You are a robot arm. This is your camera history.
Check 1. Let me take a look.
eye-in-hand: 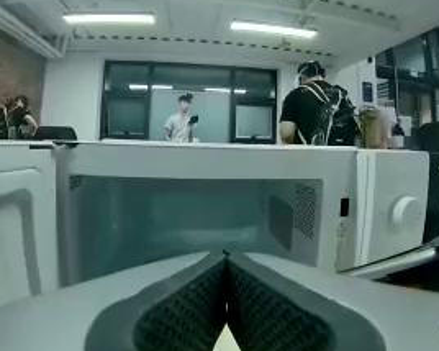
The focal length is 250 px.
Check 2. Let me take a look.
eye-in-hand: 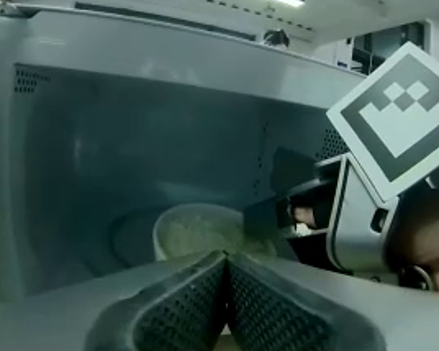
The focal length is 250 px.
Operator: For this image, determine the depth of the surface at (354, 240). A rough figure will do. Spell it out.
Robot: Twelve centimetres
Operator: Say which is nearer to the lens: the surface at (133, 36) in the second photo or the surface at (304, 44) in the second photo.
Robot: The surface at (133, 36) in the second photo
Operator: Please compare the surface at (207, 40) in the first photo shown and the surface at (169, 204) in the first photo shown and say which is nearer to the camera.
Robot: The surface at (169, 204) in the first photo shown
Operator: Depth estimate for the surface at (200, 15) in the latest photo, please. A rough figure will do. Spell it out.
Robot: Four hundred centimetres
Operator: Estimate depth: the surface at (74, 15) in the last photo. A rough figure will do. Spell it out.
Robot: Twelve centimetres
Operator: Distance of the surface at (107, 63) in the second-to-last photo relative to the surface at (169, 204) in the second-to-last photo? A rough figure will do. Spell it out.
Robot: Four hundred ninety-five centimetres
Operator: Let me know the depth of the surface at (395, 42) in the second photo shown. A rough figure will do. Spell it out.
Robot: Five hundred thirty centimetres
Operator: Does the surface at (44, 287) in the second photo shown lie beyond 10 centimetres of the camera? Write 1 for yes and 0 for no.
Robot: 1
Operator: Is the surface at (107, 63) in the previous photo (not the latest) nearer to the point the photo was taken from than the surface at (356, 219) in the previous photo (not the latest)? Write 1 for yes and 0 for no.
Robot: 0
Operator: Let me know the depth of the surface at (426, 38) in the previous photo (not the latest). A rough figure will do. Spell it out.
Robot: Four hundred eighty-two centimetres
